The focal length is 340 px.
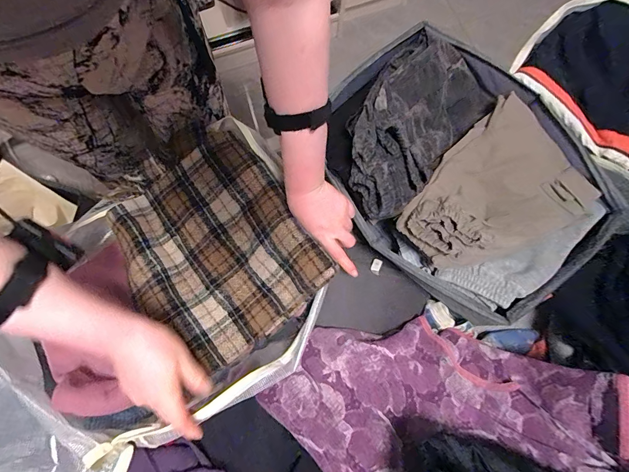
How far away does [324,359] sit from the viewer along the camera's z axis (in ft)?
1.735

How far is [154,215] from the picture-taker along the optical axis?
1.870 feet

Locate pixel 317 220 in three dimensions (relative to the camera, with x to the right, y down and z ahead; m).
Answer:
(0.003, -0.023, 0.493)

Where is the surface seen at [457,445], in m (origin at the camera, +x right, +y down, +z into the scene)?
(0.185, 0.272, 0.460)

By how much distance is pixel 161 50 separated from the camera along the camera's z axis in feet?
1.671

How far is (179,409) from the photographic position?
38.5cm

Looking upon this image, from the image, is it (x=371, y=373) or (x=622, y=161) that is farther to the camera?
(x=622, y=161)

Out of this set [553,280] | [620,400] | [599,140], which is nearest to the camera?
[620,400]

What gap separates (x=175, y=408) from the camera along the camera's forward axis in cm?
38.1

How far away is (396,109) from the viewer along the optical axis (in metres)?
0.530

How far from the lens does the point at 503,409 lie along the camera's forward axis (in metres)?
0.521

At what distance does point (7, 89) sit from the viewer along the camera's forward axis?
1.368 ft

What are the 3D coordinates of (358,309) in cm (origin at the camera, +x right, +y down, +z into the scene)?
(7.3, 12.3, 57.9)

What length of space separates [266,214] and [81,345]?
276 millimetres

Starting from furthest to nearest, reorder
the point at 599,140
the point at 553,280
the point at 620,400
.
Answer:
1. the point at 599,140
2. the point at 553,280
3. the point at 620,400

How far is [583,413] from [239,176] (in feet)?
1.904

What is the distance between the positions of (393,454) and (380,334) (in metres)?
0.165

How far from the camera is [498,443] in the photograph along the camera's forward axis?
0.506m

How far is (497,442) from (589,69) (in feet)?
2.255

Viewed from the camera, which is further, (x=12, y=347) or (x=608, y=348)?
(x=608, y=348)

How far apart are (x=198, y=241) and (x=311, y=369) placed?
10.60 inches

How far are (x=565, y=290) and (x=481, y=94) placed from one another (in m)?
0.370
